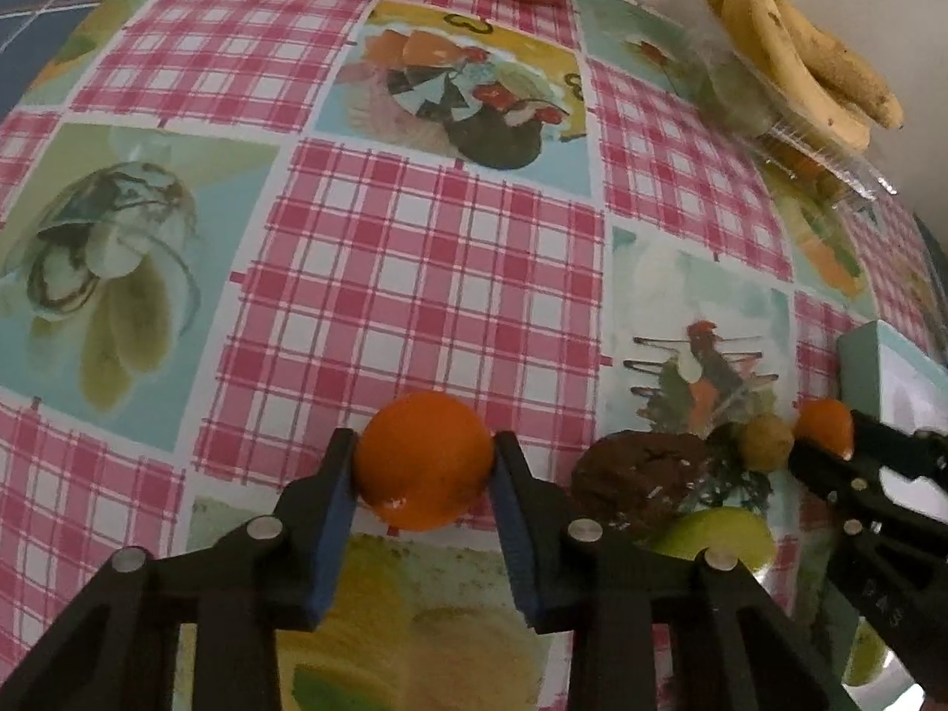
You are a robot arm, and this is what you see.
If the small orange @ (425, 454) stays put, which way does the green fruit @ (729, 528) go to reach it, right or left?
left
In terms of width, is the small orange @ (425, 454) smaller than 20 millimeters? True or false?
false
